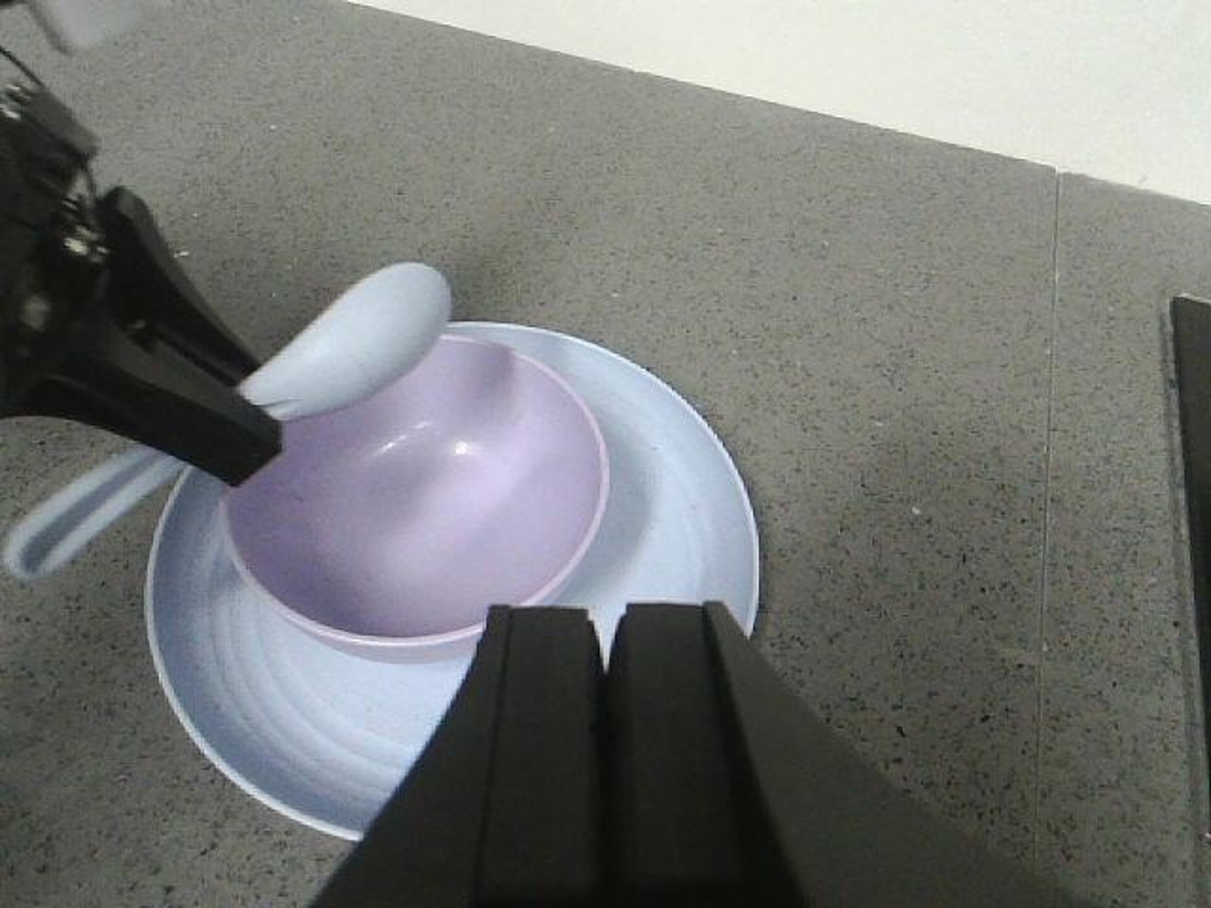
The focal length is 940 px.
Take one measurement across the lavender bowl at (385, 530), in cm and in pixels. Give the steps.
Real span ≈ 12.9 cm
Opposite edges: (267, 597), (591, 416)
Span in pixels = √((591 − 267)² + (597 − 416)²) = 371 px
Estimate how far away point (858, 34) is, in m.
0.565
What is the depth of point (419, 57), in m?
0.620
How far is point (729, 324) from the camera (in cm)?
47.6
